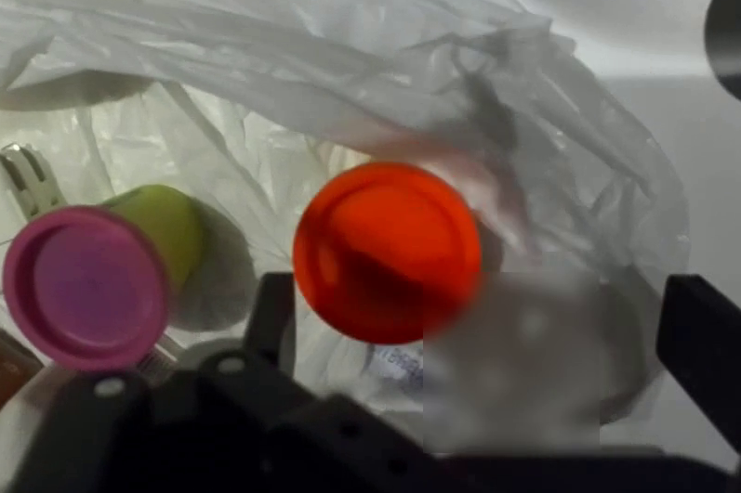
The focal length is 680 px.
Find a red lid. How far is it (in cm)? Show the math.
Position in the image: (388, 242)
Endpoints: (293, 253), (480, 253)
Span in the image = 480 - 293 = 187 px
Real span ≈ 5.0 cm
Distance = focal length · real span / span in the image = 680 · 5.0 / 187 = 18.2 cm
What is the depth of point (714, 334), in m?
0.136
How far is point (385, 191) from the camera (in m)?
0.181
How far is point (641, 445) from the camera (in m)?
0.248
